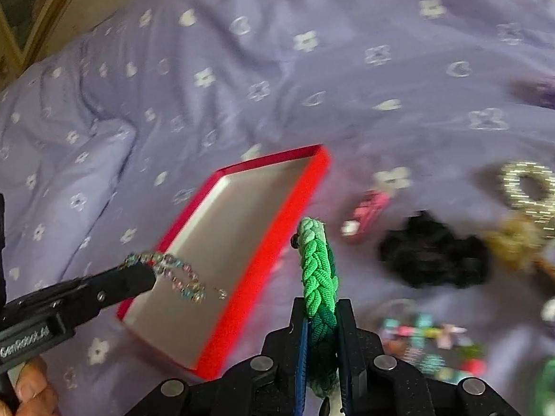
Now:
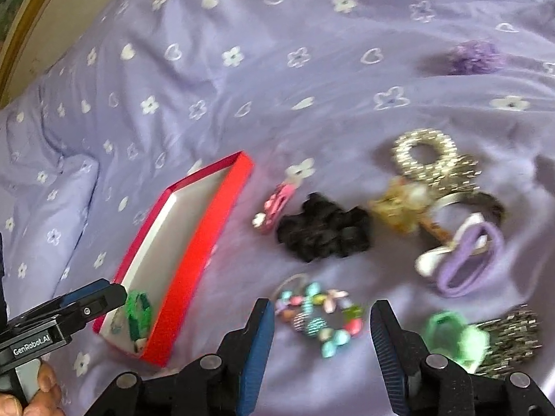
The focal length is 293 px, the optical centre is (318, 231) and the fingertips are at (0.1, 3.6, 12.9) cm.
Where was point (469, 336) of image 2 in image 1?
out of view
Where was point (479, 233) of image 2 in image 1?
out of view
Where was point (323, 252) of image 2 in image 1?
[437, 280]
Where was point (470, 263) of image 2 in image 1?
out of view
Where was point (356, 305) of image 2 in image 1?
[476, 344]
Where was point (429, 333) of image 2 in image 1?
[544, 377]
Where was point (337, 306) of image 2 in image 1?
[454, 343]
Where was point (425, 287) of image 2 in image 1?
[541, 331]
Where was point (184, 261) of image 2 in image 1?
[251, 261]
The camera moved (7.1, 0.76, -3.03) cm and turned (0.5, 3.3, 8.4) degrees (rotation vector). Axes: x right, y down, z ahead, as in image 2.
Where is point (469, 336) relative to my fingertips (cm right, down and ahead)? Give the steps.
In image 1: out of view, so can't triangulate
Depth ≈ 12.7 cm
Right of the camera ≈ 7.6 cm
Down from the camera ≈ 5.3 cm
Offset = (right, down, depth) - fingertips = (7.6, 5.3, 12.7) - (0.1, 3.6, 12.9) = (7.5, 1.7, -0.2) cm
Is that point where the fingertips would close? no
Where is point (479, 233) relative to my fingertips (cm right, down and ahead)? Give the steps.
In image 1: out of view, so can't triangulate
Depth ≈ 15.2 cm
Right of the camera ≈ 9.4 cm
Down from the camera ≈ 0.1 cm
Offset = (right, down, depth) - fingertips = (9.4, 0.1, 15.2) - (0.1, 3.6, 12.9) = (9.3, -3.5, 2.3) cm
Is that point where the fingertips would close? no
